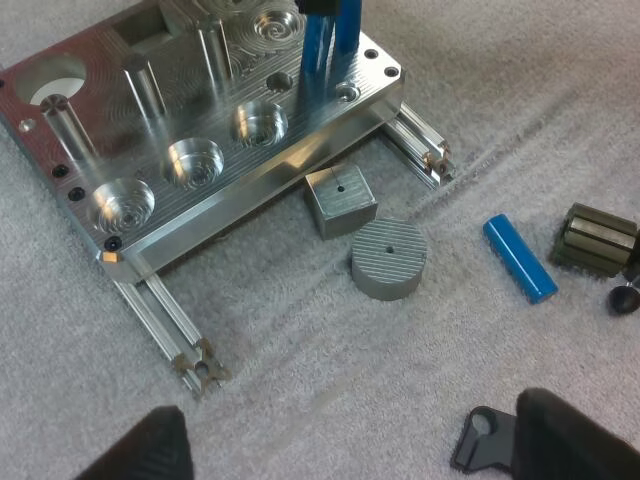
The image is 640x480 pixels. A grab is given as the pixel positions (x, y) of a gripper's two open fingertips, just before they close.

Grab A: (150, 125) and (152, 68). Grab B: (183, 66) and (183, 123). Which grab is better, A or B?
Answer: A

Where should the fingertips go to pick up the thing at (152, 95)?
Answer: [[119, 105], [176, 87]]

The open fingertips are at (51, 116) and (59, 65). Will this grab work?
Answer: No

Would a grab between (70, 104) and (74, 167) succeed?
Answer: Yes

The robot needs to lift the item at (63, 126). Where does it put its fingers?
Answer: [[42, 149], [101, 122]]

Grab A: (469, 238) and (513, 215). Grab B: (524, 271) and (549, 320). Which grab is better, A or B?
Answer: A

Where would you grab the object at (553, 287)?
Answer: [[493, 213], [542, 314]]

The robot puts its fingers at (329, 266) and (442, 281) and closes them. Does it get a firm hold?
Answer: Yes

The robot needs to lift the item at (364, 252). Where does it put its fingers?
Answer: [[335, 256], [438, 274]]

